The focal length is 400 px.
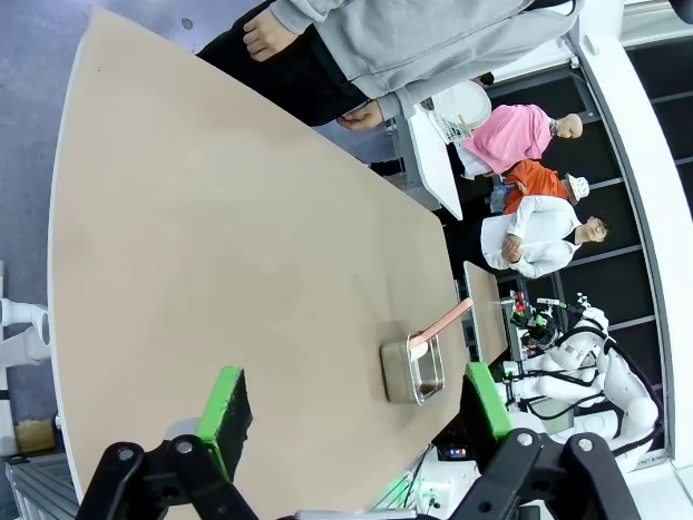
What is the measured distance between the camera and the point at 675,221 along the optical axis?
10.479 ft

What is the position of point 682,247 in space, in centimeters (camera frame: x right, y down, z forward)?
(345.2, -13.8, 313.4)

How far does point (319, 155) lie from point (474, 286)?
5.919 ft

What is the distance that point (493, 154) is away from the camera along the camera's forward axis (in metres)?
2.551

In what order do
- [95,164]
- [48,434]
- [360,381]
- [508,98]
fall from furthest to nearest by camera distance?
[508,98] → [48,434] → [360,381] → [95,164]

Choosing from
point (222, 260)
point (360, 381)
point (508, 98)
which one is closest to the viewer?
point (222, 260)

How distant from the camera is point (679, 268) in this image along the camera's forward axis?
3135 millimetres

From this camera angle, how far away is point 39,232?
2.785 feet

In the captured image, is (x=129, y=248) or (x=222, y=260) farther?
(x=222, y=260)

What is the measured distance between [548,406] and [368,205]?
181.8cm

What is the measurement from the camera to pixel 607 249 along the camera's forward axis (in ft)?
12.452

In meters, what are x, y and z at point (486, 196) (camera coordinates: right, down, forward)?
(1.171, -0.534, 3.229)

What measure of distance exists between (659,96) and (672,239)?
5.446ft

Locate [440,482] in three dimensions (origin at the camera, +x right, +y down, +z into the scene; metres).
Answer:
(0.264, 0.627, 0.999)

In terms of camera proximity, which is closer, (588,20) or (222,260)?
(222,260)

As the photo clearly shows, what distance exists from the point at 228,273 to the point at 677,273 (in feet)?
14.590

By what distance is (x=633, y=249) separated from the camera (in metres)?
3.651

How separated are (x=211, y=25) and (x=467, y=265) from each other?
1.865m

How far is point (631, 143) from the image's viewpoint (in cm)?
348.2

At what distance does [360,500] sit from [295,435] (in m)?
0.177

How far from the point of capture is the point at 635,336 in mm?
3565

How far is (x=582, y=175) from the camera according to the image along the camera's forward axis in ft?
12.915

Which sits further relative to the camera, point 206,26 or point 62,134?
point 206,26
